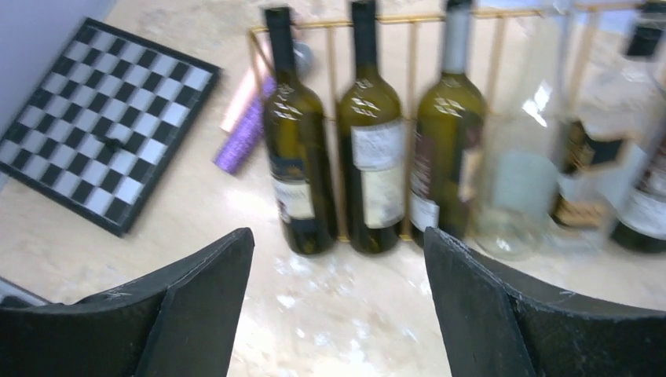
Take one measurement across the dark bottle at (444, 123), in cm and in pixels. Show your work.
Real size: about 6.7 cm
Opposite edges: (416, 120), (482, 128)
Size in the image = sqrt((482 - 416)^2 + (128 - 120)^2) = 66 px
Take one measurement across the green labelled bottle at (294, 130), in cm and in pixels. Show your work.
Real size: about 6.4 cm
Opposite edges: (265, 134), (323, 127)
Size in the image = sqrt((323 - 265)^2 + (134 - 127)^2) = 58 px
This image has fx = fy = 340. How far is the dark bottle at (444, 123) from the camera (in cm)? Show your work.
Depth = focal length * real size / size in the image = 340 * 6.7 / 66 = 34.5 cm
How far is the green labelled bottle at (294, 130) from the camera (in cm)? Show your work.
Depth = focal length * real size / size in the image = 340 * 6.4 / 58 = 37.5 cm
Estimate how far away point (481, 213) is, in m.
0.445
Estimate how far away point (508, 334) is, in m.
0.075
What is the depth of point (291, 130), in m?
0.359
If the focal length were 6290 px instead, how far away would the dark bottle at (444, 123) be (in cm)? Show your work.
Depth = focal length * real size / size in the image = 6290 * 6.7 / 66 = 638.5 cm
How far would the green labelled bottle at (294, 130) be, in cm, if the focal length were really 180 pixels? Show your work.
Depth = focal length * real size / size in the image = 180 * 6.4 / 58 = 19.9 cm
